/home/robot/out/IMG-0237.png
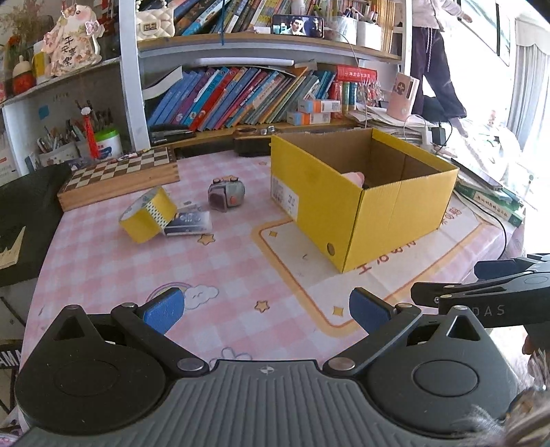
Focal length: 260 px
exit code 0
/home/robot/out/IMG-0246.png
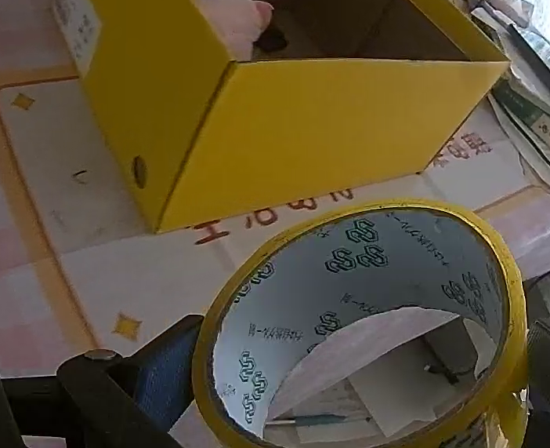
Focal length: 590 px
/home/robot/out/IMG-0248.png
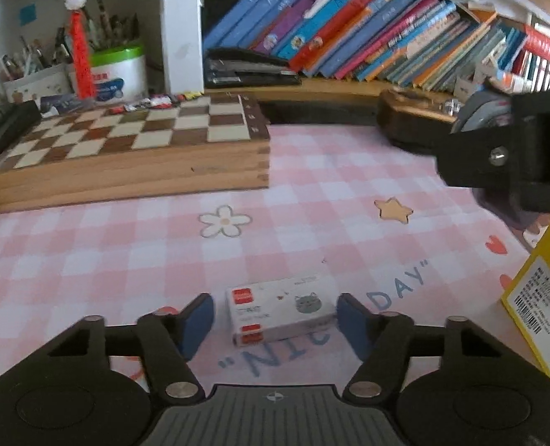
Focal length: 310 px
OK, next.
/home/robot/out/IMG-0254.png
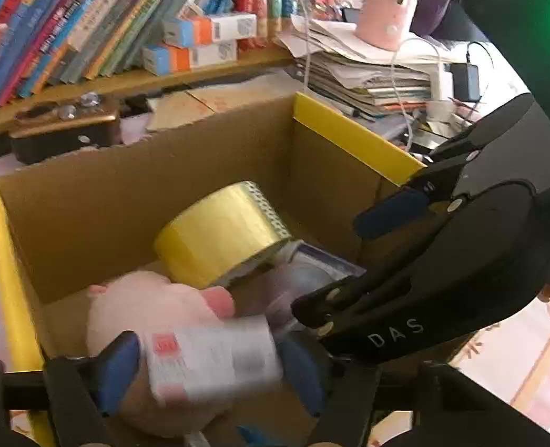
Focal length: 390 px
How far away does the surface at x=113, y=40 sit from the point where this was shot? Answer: Around 51.7 centimeters.
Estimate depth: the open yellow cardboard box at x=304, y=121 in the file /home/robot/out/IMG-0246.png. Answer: 29.4 centimeters, roughly.
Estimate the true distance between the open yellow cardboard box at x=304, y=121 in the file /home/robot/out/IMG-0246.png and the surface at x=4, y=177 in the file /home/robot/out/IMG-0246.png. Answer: I'd say 16.3 centimeters.
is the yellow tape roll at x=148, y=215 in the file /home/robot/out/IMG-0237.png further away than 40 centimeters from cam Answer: nope
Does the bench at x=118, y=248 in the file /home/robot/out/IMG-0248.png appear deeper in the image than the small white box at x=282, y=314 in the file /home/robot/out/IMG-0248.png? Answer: yep
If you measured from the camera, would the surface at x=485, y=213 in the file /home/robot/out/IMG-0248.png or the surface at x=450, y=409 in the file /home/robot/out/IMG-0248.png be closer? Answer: The surface at x=450, y=409 in the file /home/robot/out/IMG-0248.png is nearer.
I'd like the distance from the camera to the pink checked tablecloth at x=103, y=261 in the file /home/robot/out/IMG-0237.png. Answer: Estimated at 32.3 centimeters.
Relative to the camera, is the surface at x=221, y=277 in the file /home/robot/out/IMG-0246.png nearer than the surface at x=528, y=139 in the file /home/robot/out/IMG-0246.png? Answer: yep
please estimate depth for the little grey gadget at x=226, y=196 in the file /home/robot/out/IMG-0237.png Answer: It's about 41.3 centimeters away.
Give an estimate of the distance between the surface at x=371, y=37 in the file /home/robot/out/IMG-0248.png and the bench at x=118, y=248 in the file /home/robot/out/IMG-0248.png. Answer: 44.6 centimeters
